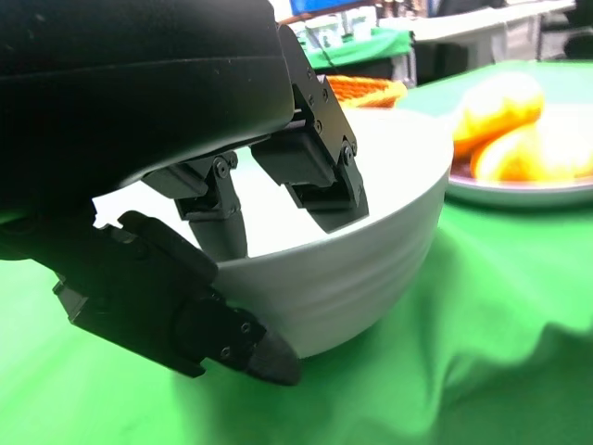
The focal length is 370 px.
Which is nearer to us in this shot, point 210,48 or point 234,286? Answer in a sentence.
The closer one is point 210,48.

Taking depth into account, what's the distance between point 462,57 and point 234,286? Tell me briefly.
146.4 centimetres

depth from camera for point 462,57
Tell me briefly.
129.0 centimetres.

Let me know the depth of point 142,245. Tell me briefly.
Around 7.0 centimetres.

